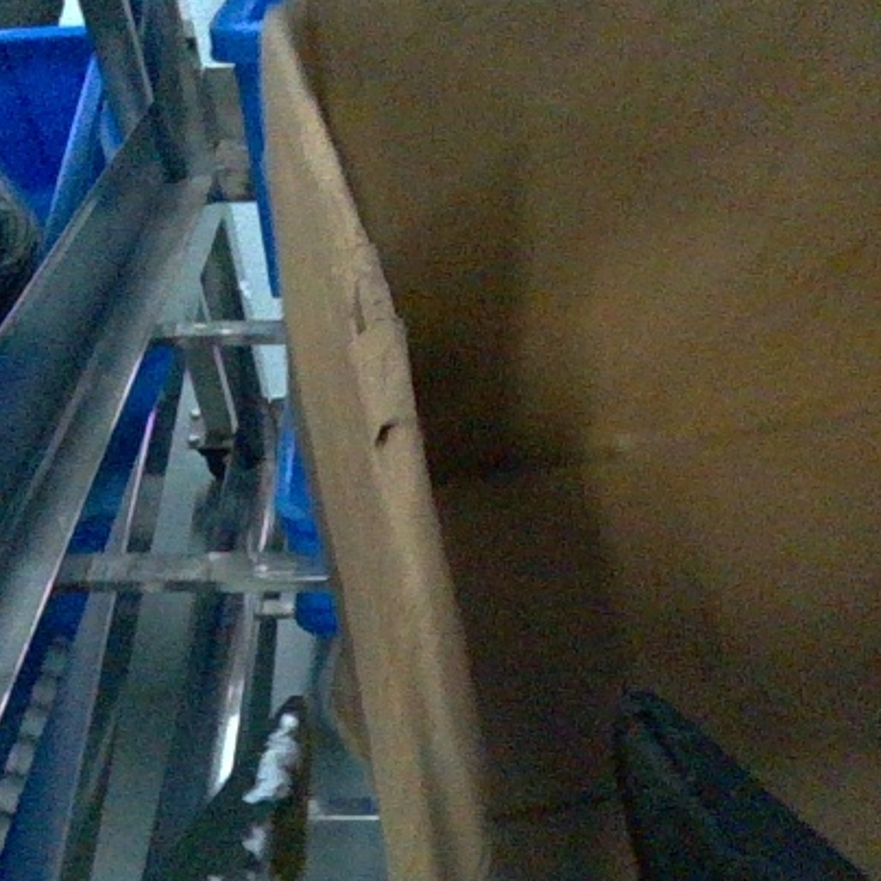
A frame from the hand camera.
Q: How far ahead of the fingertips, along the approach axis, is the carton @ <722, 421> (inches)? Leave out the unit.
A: 10.9
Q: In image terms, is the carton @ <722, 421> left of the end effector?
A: nope
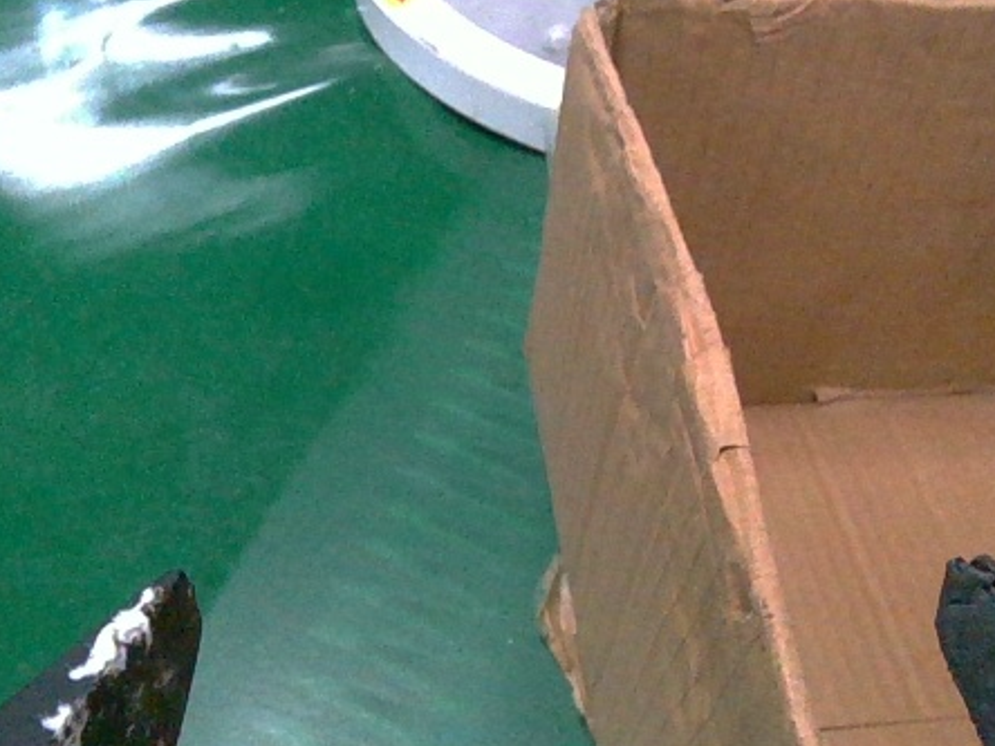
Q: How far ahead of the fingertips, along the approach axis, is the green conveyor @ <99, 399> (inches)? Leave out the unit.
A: 11.2
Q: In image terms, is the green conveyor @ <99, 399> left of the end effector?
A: yep
